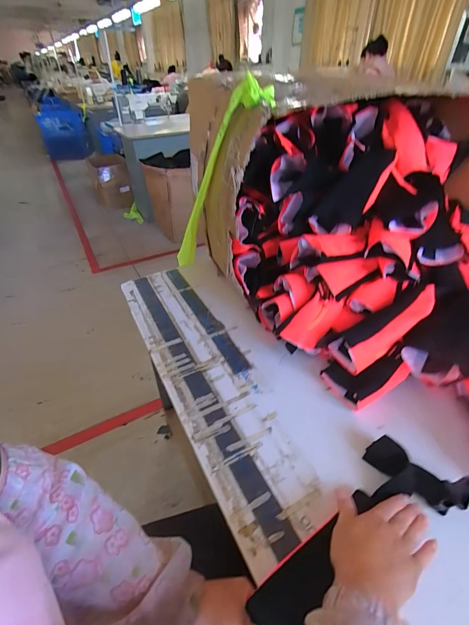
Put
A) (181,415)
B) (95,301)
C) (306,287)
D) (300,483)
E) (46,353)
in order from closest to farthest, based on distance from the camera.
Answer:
(300,483), (181,415), (306,287), (46,353), (95,301)

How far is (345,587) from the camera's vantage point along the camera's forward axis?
0.950 feet

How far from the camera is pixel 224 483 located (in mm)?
470

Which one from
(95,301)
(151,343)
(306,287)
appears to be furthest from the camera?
(95,301)

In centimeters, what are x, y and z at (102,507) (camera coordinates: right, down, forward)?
(-14.7, 21.8, 35.3)

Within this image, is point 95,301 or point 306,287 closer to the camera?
point 306,287

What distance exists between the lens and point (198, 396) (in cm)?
58.7

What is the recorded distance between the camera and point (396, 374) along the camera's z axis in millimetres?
540

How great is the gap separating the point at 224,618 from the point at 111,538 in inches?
5.77

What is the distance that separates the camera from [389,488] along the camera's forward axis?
0.440 meters

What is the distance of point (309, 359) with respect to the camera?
646mm

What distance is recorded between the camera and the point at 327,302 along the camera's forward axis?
1.989ft

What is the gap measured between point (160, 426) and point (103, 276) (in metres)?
1.325

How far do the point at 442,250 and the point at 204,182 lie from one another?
0.526 metres

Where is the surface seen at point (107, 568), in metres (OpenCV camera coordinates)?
(-0.128, 0.258, 0.318)

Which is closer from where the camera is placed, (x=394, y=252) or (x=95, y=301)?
(x=394, y=252)

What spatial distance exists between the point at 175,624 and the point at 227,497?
0.496 feet

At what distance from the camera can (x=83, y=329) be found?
197.6 centimetres

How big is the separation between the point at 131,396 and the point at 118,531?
4.154 ft

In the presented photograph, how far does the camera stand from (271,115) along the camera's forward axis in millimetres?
490

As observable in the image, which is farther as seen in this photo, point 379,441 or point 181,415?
point 181,415

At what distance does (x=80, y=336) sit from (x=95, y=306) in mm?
233

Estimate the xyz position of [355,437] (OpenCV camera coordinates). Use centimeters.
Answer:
(19.8, 20.5, 51.7)
